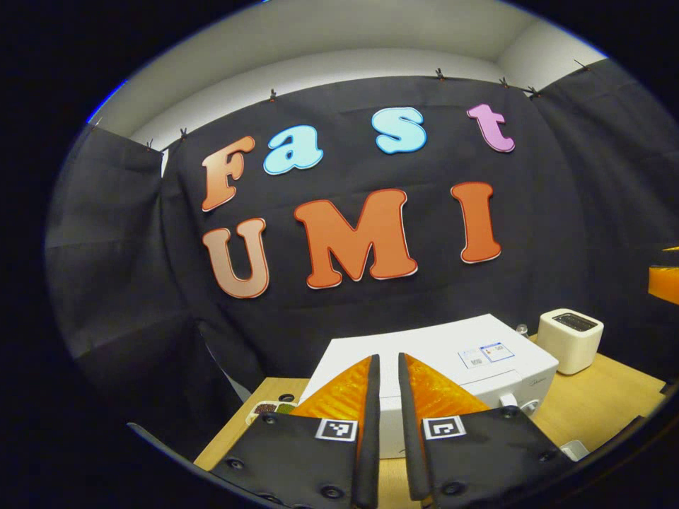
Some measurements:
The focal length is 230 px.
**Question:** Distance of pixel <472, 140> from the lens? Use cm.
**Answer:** 62.2 cm.

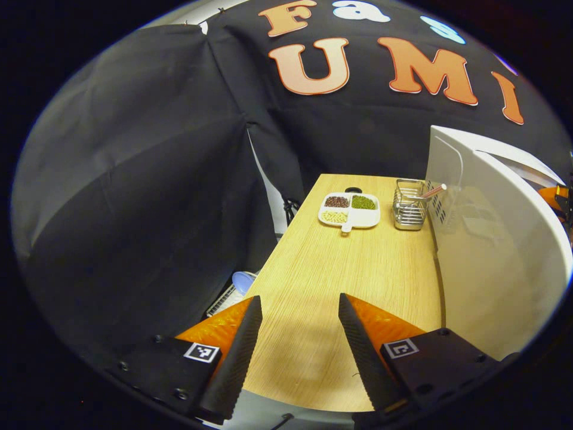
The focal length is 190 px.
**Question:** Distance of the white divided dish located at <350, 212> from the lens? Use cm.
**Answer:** 46.0 cm.

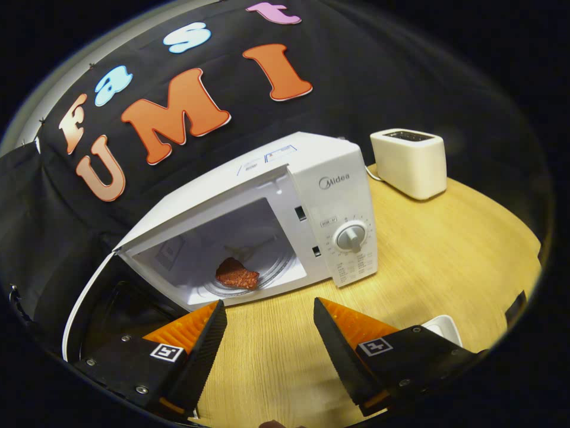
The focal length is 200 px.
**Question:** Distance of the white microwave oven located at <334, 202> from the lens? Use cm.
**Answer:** 20.9 cm.

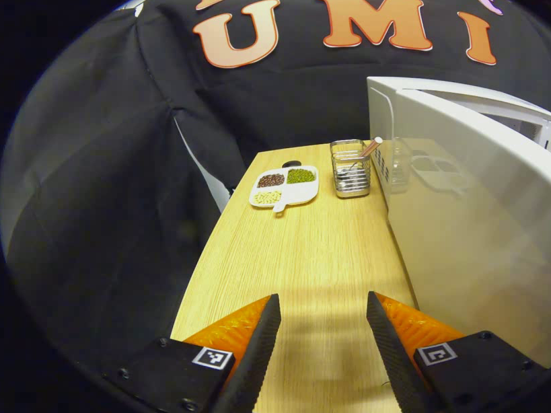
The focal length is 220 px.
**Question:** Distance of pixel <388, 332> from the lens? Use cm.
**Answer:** 7.9 cm.

